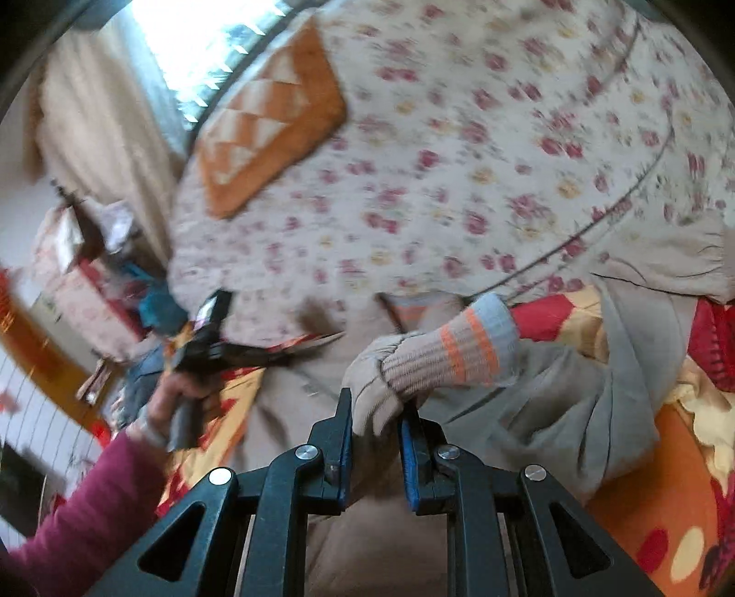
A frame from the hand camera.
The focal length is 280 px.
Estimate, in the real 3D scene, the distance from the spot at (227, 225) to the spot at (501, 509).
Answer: 660 mm
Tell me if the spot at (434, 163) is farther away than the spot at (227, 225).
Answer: No
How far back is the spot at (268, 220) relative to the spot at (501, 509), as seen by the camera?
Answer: 417 mm
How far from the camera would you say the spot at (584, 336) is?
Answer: 218 mm
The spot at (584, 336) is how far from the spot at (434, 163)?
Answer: 260 mm
